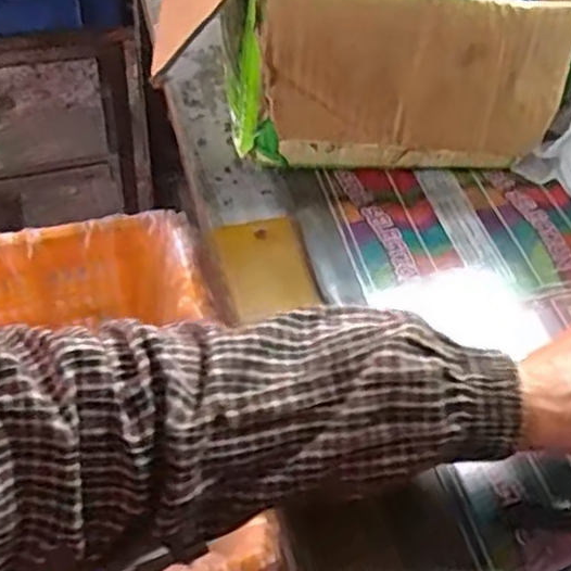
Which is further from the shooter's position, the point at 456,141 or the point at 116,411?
the point at 456,141

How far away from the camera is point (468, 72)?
475 mm

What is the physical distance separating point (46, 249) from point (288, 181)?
27.2 centimetres

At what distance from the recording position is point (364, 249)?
1.667 feet

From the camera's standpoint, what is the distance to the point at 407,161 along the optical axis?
55.5 cm

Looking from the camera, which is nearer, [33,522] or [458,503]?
[33,522]

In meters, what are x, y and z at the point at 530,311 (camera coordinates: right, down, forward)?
(0.157, 0.016, 0.483)

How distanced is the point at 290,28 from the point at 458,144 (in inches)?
5.51

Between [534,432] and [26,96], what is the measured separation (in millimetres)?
1724

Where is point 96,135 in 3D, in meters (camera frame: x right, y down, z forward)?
(-0.410, -0.327, 1.622)

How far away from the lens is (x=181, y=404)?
1.021 feet

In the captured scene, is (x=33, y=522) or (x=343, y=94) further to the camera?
(x=343, y=94)

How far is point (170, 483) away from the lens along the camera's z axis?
0.308 metres

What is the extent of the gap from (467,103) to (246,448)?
0.283 m

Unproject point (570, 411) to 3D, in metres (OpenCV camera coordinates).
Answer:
(0.122, 0.054, 0.326)

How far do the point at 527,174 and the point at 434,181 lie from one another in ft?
0.245

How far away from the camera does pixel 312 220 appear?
51.7 cm

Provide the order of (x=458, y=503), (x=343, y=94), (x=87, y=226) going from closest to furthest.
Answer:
(x=458, y=503), (x=343, y=94), (x=87, y=226)

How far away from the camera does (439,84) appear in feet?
1.568

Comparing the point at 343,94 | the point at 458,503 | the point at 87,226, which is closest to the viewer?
the point at 458,503

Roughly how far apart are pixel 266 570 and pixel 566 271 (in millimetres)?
280

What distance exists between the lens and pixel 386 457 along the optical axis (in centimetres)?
32.9

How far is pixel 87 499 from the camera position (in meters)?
0.321
